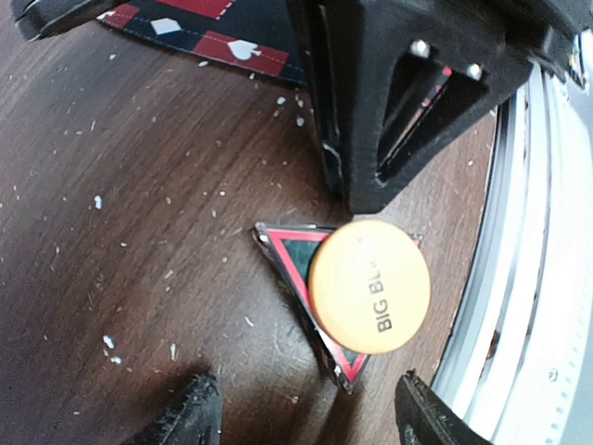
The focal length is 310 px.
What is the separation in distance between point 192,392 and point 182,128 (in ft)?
0.313

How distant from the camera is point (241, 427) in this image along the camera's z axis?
0.311 ft

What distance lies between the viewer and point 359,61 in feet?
0.206

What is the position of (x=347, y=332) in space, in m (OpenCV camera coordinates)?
(0.014, 0.033, 0.099)

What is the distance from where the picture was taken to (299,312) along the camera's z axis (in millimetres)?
111

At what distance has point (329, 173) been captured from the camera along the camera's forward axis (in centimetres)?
11.8

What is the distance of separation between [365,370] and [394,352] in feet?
0.048

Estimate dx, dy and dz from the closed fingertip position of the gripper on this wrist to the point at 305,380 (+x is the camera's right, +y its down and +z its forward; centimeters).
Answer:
(-0.1, 0.2, 1.2)

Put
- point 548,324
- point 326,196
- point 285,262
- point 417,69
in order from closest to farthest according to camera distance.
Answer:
point 417,69 < point 285,262 < point 326,196 < point 548,324

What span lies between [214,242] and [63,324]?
0.065 meters

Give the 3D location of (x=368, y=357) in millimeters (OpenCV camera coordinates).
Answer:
(24, 48, 110)

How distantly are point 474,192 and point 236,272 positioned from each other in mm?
129

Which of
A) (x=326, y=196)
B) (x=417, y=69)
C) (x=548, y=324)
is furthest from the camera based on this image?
(x=548, y=324)

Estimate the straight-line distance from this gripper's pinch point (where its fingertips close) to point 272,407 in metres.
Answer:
0.018

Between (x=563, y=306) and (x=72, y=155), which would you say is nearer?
(x=72, y=155)

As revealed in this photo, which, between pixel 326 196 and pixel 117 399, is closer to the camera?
pixel 117 399

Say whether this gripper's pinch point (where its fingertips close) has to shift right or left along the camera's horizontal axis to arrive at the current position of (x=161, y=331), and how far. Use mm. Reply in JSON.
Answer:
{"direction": "left", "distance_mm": 50}

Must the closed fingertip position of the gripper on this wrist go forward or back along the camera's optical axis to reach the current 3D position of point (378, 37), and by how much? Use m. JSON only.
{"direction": "back", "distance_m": 0.036}

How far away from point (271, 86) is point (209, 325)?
0.103 m

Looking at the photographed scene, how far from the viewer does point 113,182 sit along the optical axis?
0.330 feet

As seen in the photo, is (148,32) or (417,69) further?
(148,32)

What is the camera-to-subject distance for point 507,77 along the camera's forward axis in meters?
0.071

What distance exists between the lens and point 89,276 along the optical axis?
91 millimetres

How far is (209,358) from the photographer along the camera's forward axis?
0.098 m

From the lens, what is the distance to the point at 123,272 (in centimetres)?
9.6

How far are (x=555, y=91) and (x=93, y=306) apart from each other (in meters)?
0.398

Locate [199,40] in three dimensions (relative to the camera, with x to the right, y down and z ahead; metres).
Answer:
(-0.050, -0.090, 0.122)
